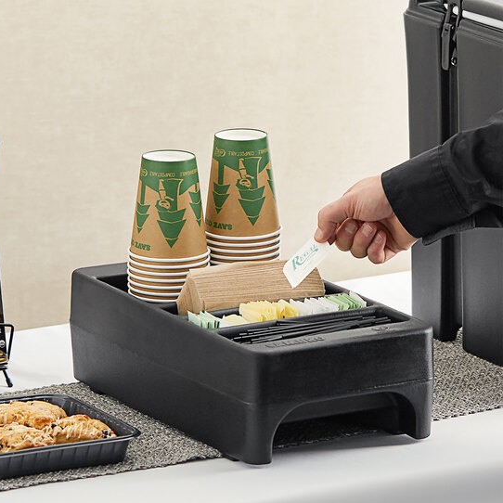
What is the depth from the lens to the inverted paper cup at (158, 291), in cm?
274.5
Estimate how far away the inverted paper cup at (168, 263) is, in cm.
274.9
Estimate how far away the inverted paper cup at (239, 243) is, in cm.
279.0
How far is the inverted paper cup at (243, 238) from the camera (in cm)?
278.9
